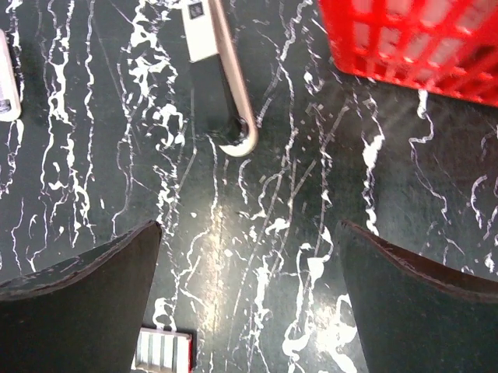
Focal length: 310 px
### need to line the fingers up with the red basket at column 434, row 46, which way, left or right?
Right

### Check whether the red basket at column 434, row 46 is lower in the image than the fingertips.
No

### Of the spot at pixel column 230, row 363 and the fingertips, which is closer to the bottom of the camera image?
The spot at pixel column 230, row 363

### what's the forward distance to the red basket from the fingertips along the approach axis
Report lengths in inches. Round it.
3 inches

